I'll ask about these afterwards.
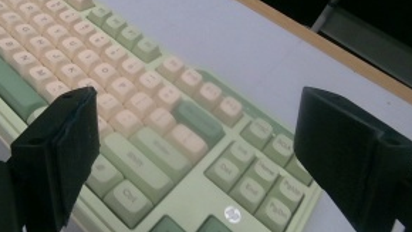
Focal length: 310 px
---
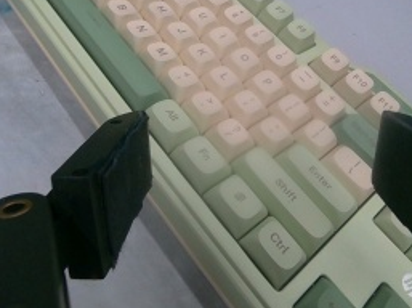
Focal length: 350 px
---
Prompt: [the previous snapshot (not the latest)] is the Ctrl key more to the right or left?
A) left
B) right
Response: A

